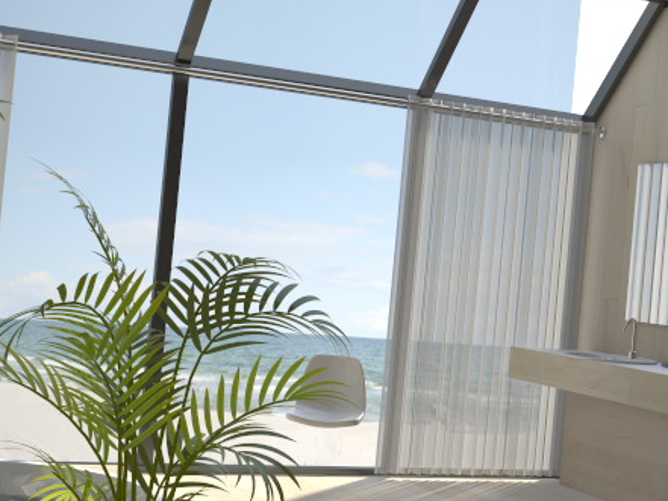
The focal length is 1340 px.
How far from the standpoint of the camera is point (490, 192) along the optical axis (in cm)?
752

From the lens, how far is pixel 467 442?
7.51m

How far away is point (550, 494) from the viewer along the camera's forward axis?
7.25 metres

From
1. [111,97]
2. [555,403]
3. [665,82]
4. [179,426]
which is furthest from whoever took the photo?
[111,97]

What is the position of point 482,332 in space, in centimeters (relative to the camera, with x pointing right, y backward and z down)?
(84, -750, 46)

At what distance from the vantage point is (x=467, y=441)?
7516 mm

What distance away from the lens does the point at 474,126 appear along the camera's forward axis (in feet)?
24.6

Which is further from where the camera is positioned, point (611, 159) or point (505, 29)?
point (505, 29)

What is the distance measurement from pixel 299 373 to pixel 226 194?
251 centimetres

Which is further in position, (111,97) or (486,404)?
(111,97)

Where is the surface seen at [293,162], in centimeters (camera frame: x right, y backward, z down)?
(-53, -1760, -115)

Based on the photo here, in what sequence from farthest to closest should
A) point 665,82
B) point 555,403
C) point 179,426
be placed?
point 555,403 → point 665,82 → point 179,426

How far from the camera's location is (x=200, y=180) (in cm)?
1739

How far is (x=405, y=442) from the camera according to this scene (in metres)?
7.37

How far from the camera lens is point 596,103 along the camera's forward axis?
25.5ft

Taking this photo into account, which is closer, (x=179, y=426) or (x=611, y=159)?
(x=179, y=426)

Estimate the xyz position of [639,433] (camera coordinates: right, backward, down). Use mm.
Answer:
(1603, -6937, 961)

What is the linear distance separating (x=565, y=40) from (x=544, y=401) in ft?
36.1

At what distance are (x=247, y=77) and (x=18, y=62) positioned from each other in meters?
10.5

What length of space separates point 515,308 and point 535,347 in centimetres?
26

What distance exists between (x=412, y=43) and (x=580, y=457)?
11.1 metres

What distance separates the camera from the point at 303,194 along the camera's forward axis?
17621 millimetres

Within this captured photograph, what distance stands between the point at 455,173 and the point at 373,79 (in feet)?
34.3
